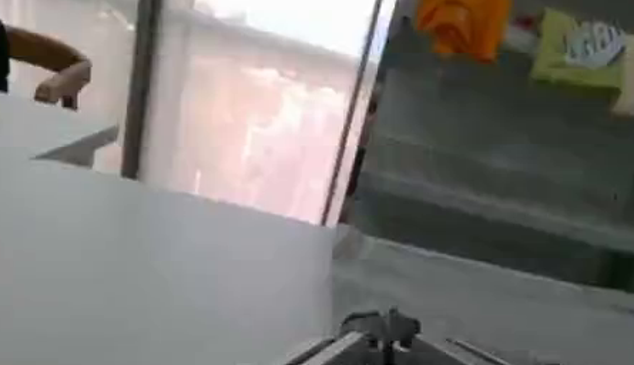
* **the surface at 430,154 vs the surface at 378,243 closest:** the surface at 378,243
* **the surface at 351,250 or the surface at 134,271 nearer camera:** the surface at 134,271
* **greater camera distance (the surface at 22,325, the surface at 621,67):** the surface at 621,67
* **the surface at 534,90 depth:** 1.332 meters
* **dist the surface at 378,243 to the surface at 134,271:** 0.240 meters
* **distance the surface at 621,67 to the surface at 351,250:** 0.839 meters
